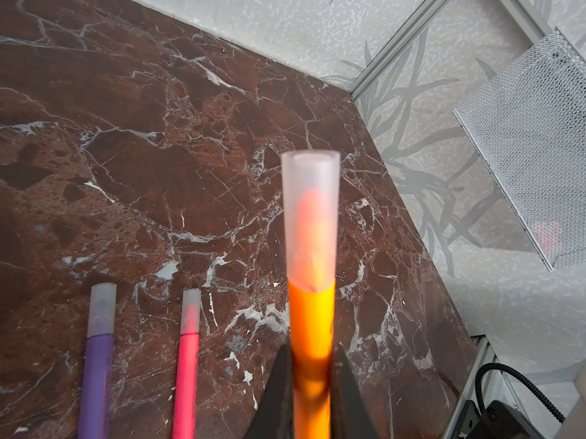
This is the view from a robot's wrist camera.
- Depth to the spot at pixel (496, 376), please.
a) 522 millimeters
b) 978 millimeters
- a) 522 millimeters
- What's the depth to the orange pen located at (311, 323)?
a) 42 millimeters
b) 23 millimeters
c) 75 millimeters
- c) 75 millimeters
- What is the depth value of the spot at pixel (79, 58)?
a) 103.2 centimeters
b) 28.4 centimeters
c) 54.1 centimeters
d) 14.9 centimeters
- b) 28.4 centimeters
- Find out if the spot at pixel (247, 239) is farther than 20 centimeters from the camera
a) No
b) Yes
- b) Yes
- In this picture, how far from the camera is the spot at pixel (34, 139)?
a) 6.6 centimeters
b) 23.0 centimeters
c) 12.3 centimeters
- b) 23.0 centimeters
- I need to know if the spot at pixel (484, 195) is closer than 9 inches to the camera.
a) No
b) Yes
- a) No
